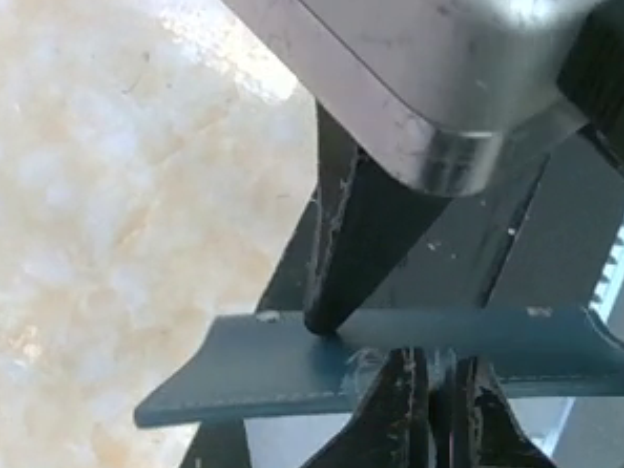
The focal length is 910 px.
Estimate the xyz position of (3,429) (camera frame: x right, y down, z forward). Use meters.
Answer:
(-0.127, 0.082, 0.396)

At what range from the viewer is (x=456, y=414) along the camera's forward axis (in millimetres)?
113

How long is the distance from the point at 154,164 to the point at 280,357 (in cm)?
22.4

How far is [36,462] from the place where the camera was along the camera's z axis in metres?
0.398

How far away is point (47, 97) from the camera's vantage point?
1.339 ft

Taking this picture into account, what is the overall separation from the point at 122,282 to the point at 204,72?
0.101 meters

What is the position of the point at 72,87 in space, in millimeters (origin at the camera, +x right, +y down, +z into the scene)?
(-101, -63, 411)

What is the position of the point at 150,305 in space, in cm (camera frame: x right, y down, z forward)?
(-6.9, 3.2, 41.3)

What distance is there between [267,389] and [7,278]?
245mm

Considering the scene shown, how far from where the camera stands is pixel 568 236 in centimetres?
45.7

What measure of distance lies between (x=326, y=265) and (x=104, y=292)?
0.735 ft

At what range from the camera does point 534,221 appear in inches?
17.84

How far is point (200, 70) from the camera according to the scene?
424 millimetres

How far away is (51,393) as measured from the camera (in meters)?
0.401

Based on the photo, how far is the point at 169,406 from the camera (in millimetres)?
185

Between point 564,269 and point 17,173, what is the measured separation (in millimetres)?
261

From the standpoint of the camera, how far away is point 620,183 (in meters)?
0.466
